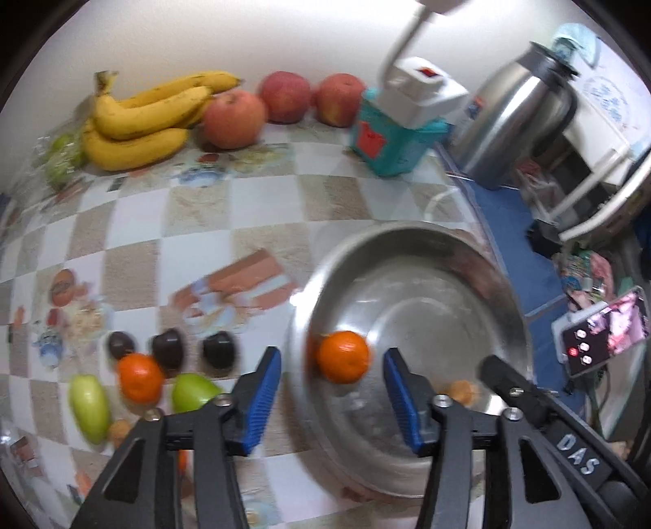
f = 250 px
If a finger tracing straight across the picture must touch the green fruit near (193, 390) before the orange near (342, 355), does it start from the right or left?
Answer:
Left
Scanning the photo from the right edge inward, does the orange near (342, 355) show up later than the green fruit near (193, 390)?
Answer:
No
